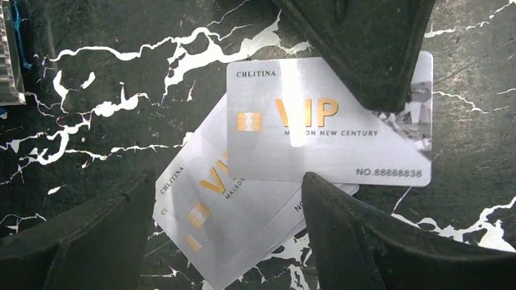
Tell me whether the card at pixel 302,129 is left or right of the end effector. Answer: right
How far back from the lens is the card at pixel 302,129? Roughly is fine. Answer: 15 centimetres
